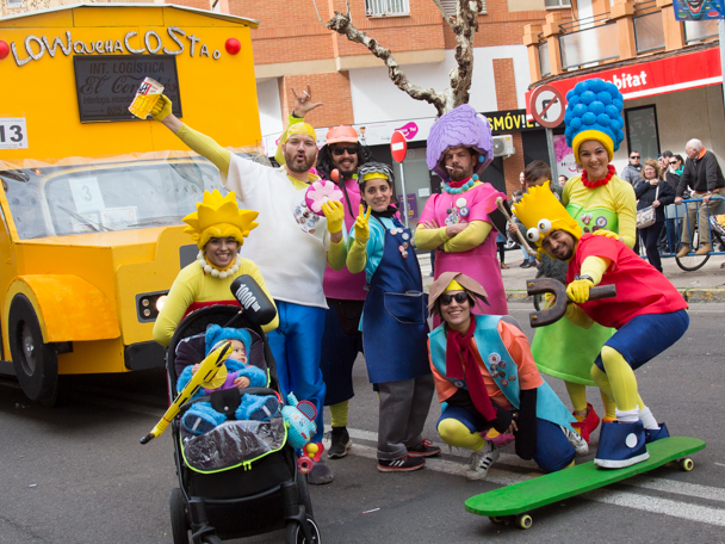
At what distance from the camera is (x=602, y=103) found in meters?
5.83

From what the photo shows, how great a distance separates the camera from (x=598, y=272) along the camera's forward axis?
15.8 feet

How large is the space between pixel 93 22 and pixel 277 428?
542 centimetres

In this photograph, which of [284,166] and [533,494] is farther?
[284,166]

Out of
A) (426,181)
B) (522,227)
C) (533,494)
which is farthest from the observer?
(426,181)

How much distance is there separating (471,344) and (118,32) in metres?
5.02

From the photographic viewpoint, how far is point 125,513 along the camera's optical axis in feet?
18.1

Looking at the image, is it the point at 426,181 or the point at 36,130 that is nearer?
the point at 36,130

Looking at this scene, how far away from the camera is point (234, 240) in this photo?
4868mm

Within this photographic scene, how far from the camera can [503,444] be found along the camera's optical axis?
19.2 feet

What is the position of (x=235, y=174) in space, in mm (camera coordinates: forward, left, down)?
(5750, 742, -568)

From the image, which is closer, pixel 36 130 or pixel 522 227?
pixel 522 227

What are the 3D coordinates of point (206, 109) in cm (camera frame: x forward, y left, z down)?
(890, 141, -147)

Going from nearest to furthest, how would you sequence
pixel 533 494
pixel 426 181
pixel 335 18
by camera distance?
pixel 533 494 → pixel 335 18 → pixel 426 181

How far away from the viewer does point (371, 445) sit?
6.49m

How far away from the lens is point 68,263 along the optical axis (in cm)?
778

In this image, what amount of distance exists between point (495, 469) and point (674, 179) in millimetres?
10885

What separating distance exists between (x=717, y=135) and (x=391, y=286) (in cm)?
1784

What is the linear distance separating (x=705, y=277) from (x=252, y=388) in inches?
443

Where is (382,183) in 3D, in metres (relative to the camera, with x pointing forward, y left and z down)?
(5.56, -0.11, -0.50)

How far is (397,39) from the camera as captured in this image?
3122cm

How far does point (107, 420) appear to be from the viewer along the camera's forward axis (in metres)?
8.30

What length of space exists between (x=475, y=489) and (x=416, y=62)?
90.1 feet
